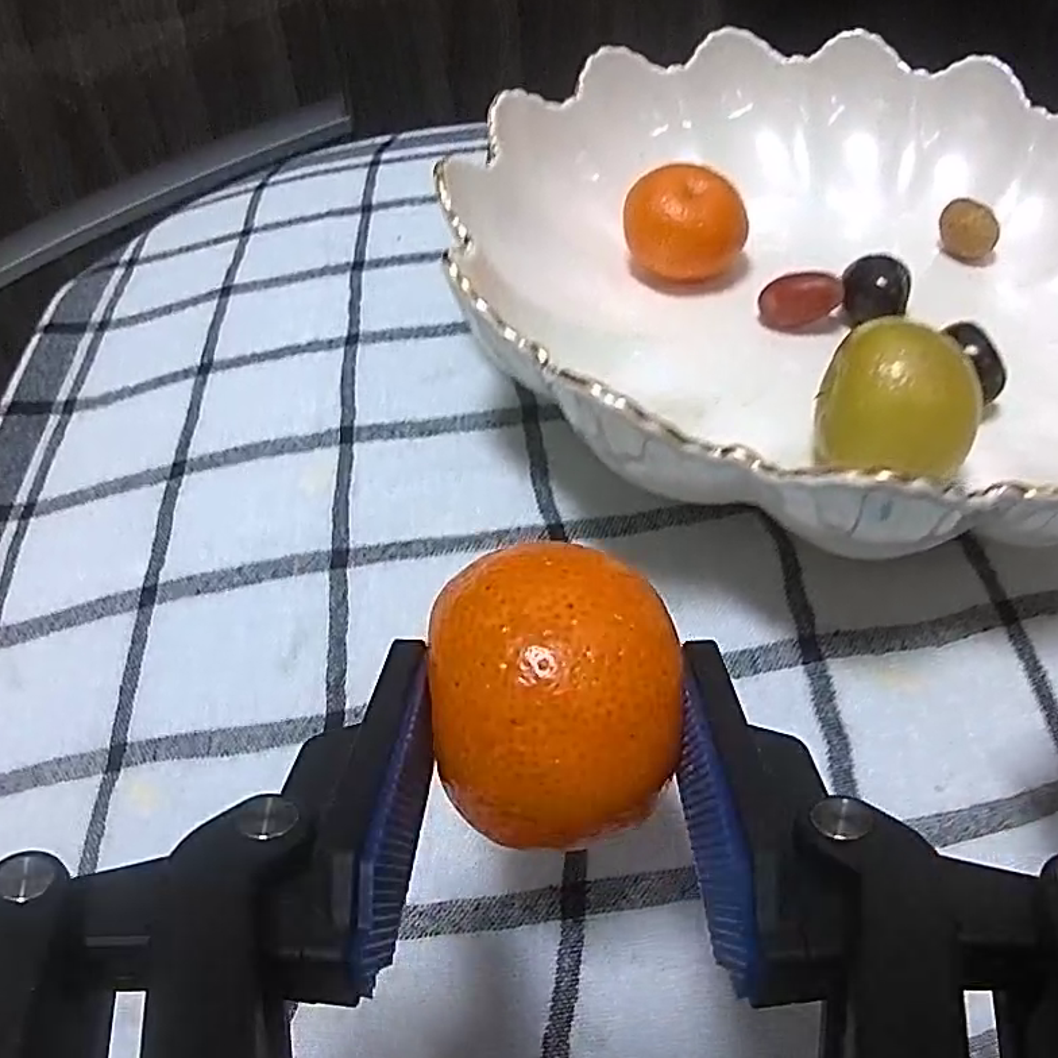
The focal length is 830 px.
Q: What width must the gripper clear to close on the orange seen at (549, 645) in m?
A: 0.033
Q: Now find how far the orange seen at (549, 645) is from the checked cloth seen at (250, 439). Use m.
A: 0.201
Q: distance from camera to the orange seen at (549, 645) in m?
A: 0.103
